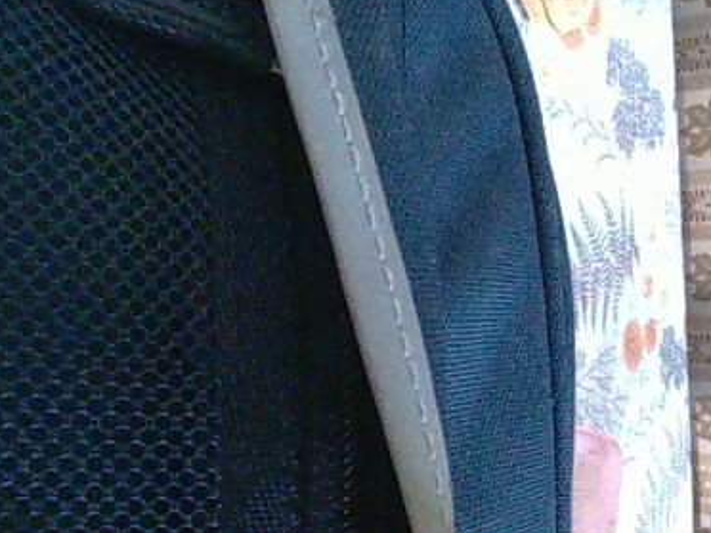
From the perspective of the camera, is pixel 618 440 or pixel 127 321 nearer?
pixel 127 321

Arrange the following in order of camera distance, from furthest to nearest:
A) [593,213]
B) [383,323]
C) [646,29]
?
[646,29] → [593,213] → [383,323]

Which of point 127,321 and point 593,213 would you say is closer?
point 127,321

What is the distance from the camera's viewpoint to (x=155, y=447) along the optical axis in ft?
0.29

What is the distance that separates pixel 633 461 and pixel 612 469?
4.2cm

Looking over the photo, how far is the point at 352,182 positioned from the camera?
7.8 cm

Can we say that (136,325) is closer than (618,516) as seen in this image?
Yes

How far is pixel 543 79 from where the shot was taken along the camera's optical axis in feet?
1.45

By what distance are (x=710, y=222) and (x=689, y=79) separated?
0.14 metres

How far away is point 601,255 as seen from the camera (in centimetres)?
50.2

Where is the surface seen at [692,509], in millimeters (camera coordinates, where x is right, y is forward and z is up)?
(347, 722, -250)

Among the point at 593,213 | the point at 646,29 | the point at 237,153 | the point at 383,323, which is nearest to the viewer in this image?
the point at 383,323

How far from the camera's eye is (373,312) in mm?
77

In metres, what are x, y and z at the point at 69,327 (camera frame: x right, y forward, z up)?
(-0.030, 0.082, -0.007)

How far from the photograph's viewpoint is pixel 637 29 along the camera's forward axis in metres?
0.56

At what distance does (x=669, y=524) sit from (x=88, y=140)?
65.3cm

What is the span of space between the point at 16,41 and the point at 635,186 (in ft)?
1.75

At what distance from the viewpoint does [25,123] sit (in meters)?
0.08

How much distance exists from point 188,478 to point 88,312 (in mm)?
23

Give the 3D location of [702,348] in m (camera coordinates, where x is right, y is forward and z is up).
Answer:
(0.342, 0.700, -0.080)

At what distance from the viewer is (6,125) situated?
83mm

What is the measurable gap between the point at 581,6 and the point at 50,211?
402 mm

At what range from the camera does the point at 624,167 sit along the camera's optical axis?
538 mm
